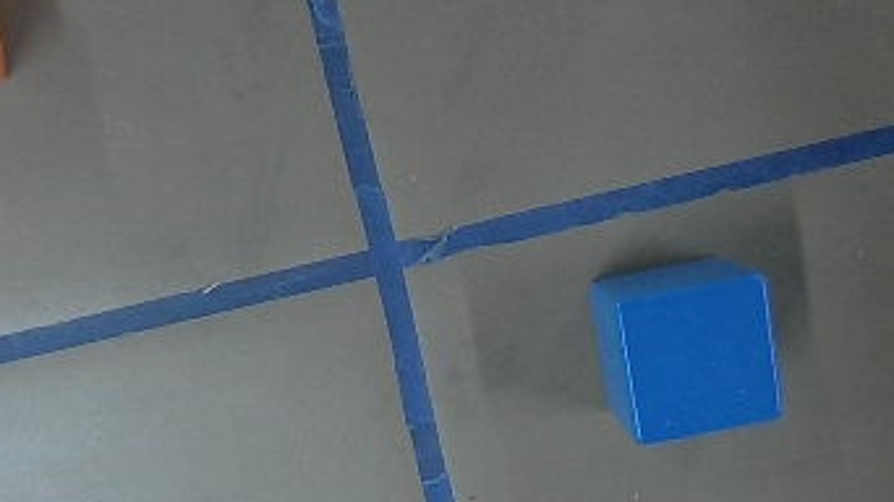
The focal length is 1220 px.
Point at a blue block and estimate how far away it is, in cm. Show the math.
Pixel: (683, 328)
Opposite edges: (602, 364), (772, 336)
Size in the image = sqrt((772 - 602)^2 + (364 - 336)^2) = 172 px
Real size ≈ 5.7 cm
Depth = focal length * real size / size in the image = 1220 * 5.7 / 172 = 40.4 cm
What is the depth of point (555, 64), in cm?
42.2
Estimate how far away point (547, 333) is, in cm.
44.1
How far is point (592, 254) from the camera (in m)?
0.435
